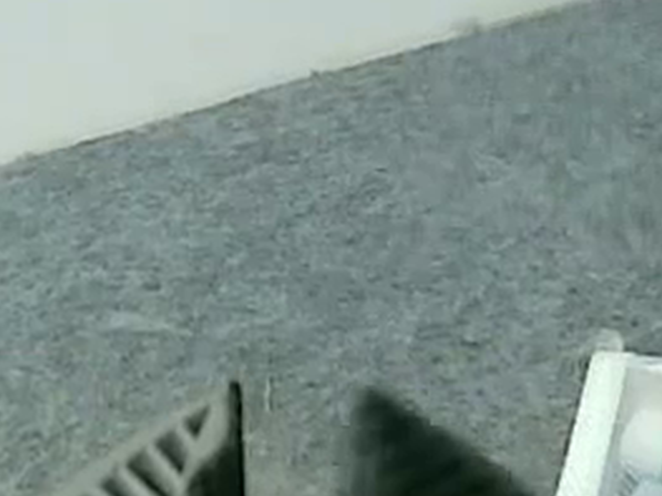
Prompt: How far is the spot at x=456, y=89 located from the spot at x=41, y=336 in cm? A rough figure will do.
Response: around 20 cm

Prompt: Estimate depth: the spot at x=41, y=336. (in cm) A rough figure will do.
Response: around 41 cm

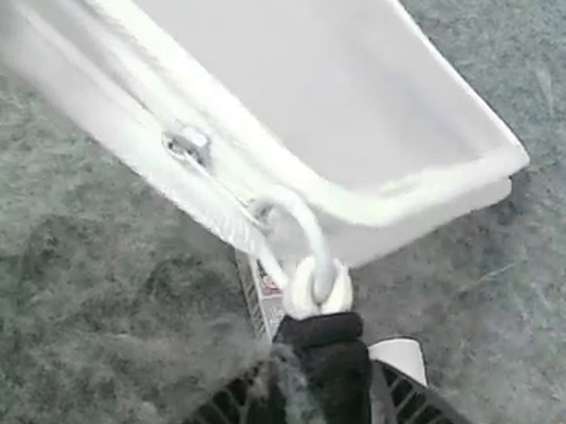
Prompt: How far is the spot at x=58, y=415 located from the spot at x=82, y=215 in cm? A rough figure will do.
Response: around 8 cm

Prompt: Estimate depth: the spot at x=5, y=192. (in cm) A rough figure will do.
Response: around 28 cm

